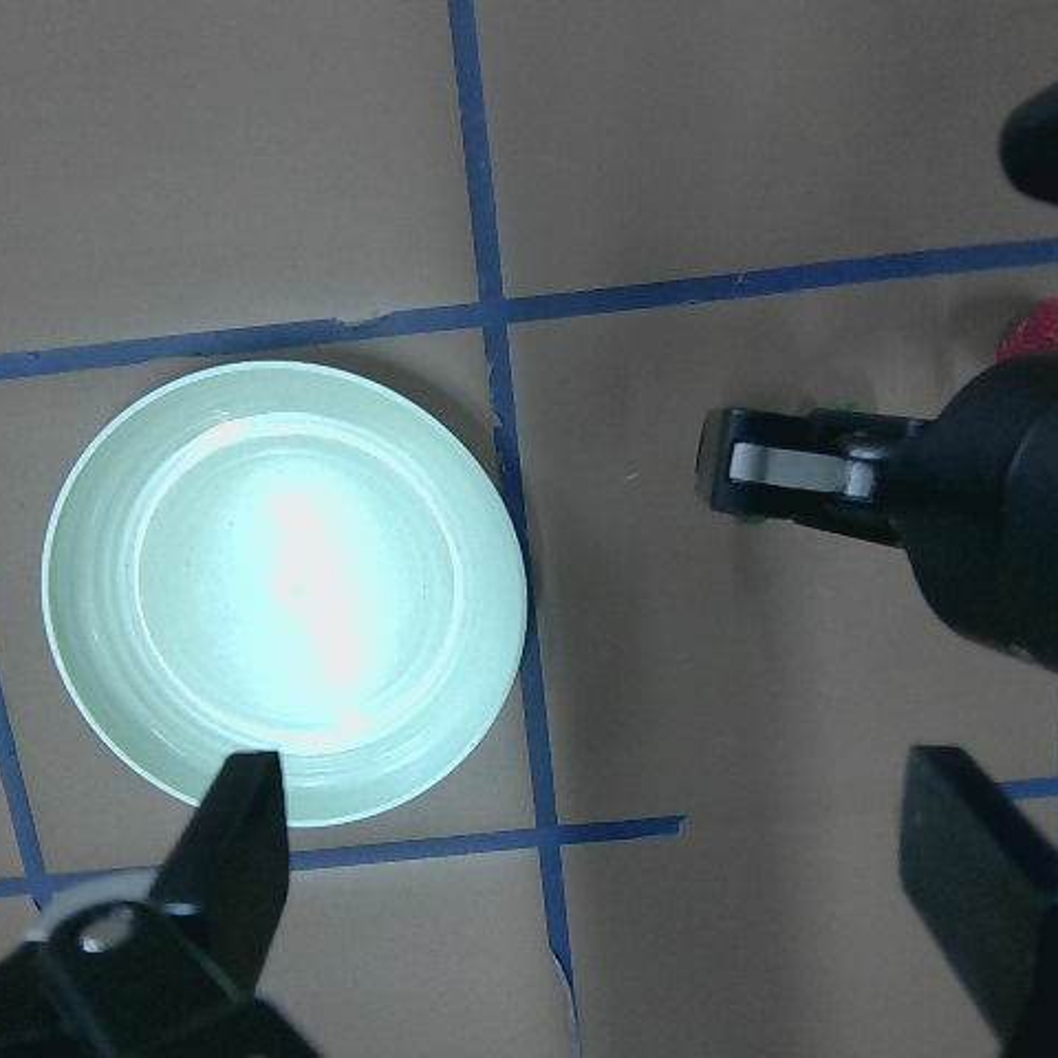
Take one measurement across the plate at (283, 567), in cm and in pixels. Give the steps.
True size ≈ 19.7 cm
Edges: (47, 540), (522, 641)
Apparent size = √((522 - 47)² + (641 - 540)²) = 486 px
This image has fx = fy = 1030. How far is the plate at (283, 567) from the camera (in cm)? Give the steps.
Depth = focal length · true size / apparent size = 1030 · 19.7 / 486 = 41.8 cm
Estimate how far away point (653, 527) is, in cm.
43.8
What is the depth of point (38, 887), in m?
0.480
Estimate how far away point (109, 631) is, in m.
0.435
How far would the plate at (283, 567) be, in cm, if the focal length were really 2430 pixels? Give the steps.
Depth = focal length · true size / apparent size = 2430 · 19.7 / 486 = 98.5 cm
